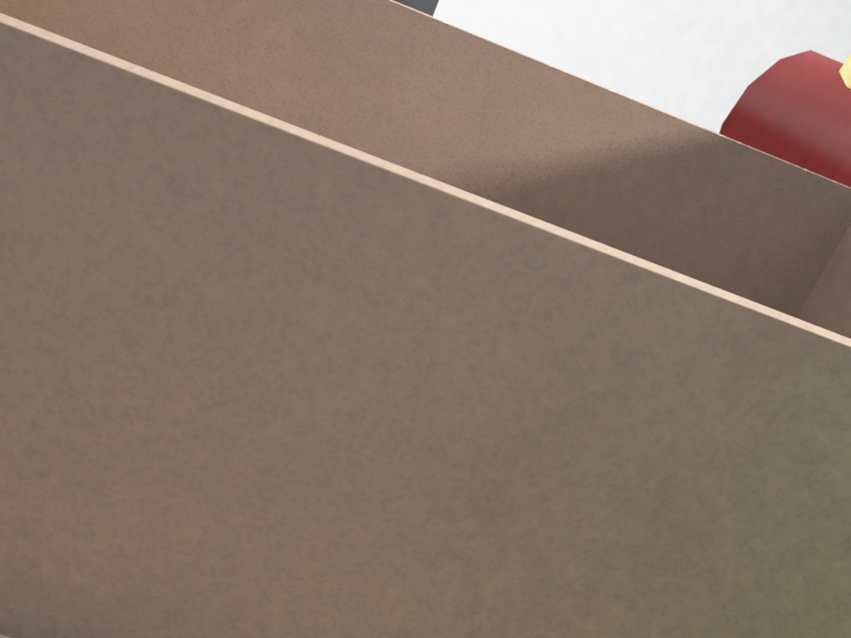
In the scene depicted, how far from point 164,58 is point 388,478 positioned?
0.276m

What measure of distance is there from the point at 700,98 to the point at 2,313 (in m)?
3.411

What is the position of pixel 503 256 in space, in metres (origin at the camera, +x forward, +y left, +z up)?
(0.175, -0.013, 0.011)

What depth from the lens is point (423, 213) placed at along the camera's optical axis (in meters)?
0.172

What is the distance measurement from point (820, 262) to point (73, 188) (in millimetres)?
362

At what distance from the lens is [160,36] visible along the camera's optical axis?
407mm

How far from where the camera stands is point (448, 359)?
18.2cm

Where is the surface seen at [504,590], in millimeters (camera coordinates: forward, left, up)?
(202, -16, -54)

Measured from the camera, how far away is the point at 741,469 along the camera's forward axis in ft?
0.629

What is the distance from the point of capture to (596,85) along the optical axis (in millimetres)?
415

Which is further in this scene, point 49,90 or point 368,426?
point 368,426

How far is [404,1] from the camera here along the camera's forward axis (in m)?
0.823

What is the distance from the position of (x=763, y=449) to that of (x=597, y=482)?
0.104 feet

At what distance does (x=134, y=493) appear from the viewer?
0.193 metres

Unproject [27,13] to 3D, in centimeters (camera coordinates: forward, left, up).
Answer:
(40.3, 15.9, 12.2)

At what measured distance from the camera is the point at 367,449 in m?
0.190

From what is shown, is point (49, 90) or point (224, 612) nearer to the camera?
point (49, 90)

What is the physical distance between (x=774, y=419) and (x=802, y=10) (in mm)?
3548

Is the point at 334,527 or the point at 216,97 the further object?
the point at 334,527

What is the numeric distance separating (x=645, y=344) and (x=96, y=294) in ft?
0.321

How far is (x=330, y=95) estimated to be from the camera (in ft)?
1.366
